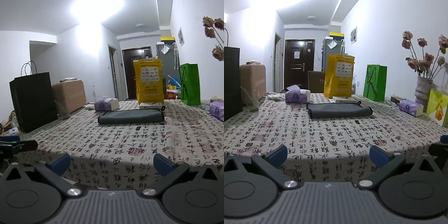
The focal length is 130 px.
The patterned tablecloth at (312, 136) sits 15.2 inches from the camera.
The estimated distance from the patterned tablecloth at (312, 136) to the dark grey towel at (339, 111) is 8.1 inches.
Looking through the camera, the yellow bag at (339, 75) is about 32.6 inches away.
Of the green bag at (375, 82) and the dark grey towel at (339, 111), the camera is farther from the green bag.
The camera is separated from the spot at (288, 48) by 172.2 inches.
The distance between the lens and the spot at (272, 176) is 2.4 inches.
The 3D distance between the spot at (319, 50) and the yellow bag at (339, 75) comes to 172.6 inches.
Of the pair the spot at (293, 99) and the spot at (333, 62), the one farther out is the spot at (333, 62).
